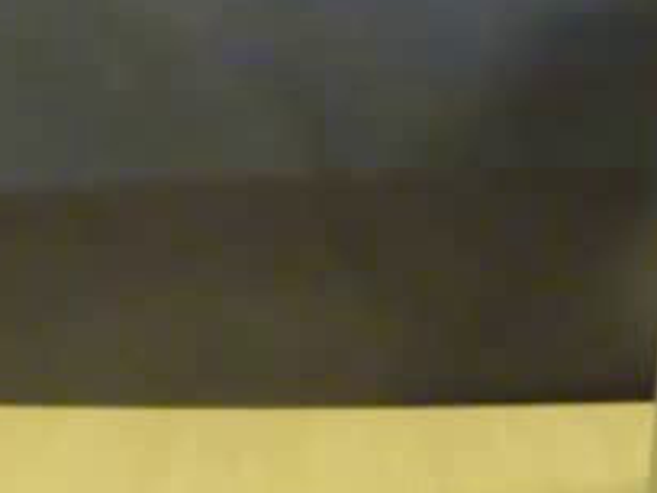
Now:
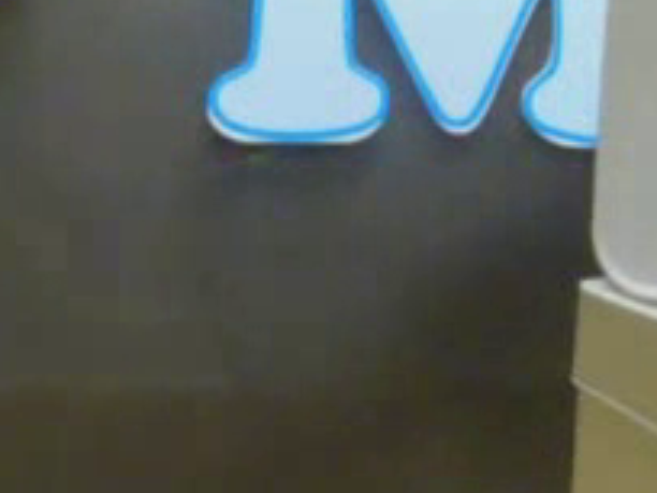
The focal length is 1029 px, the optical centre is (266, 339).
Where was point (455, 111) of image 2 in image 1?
out of view
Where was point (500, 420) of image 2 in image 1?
[591, 219]
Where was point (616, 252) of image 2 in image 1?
out of view
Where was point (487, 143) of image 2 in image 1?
out of view
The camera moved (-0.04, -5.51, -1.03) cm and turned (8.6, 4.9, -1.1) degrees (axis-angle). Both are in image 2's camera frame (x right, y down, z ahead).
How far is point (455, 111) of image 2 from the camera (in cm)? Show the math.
Same point in image 1: out of view, so can't triangulate
Depth ≈ 71.5 cm
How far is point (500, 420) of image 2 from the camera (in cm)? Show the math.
Same point in image 1: (591, 219)
Lens distortion: too large to triangulate
Depth ≈ 76.5 cm
